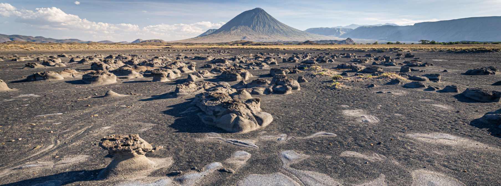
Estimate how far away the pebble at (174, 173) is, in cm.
447.7
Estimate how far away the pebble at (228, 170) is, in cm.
459.0
